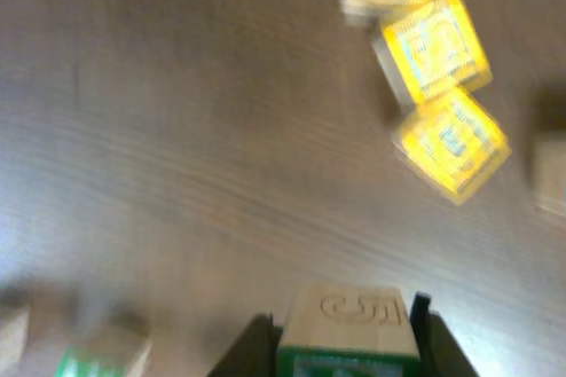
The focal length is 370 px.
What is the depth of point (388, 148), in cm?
15.8
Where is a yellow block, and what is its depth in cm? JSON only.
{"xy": [451, 140], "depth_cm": 12.8}
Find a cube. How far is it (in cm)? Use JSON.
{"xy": [347, 348], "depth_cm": 7.3}
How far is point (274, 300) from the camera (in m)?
0.173
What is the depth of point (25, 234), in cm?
16.7
